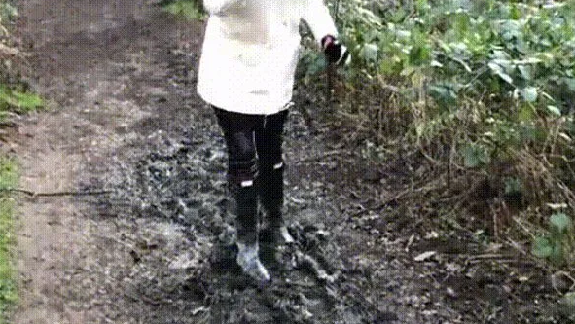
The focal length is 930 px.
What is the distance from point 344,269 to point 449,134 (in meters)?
1.18

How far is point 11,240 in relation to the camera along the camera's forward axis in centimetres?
457

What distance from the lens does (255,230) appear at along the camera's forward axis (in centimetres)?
443

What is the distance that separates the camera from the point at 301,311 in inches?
162

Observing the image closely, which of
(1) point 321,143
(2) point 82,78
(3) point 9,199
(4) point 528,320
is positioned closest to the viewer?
(4) point 528,320

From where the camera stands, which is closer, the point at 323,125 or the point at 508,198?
the point at 508,198

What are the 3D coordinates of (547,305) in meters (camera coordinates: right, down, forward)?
(1.16, 0.64, 4.14)

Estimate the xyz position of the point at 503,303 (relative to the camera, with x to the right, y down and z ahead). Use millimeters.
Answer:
(984, 643, 4233)

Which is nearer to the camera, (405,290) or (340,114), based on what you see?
(405,290)

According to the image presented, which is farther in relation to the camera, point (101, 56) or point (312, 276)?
point (101, 56)

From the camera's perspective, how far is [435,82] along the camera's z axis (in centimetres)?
494

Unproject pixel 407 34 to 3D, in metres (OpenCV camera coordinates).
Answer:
(0.64, -0.68, 4.98)

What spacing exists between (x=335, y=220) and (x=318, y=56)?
5.53ft

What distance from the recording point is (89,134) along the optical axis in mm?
6289

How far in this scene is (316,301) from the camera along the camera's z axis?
423cm

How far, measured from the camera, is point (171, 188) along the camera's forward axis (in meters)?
5.50

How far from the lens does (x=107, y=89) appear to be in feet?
23.9

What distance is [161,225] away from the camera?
198 inches

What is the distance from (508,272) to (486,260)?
15cm

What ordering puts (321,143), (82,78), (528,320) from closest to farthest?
(528,320) < (321,143) < (82,78)

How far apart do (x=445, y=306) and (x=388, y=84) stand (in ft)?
6.78

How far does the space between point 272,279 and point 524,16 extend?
6.56 ft

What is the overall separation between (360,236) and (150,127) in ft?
7.00
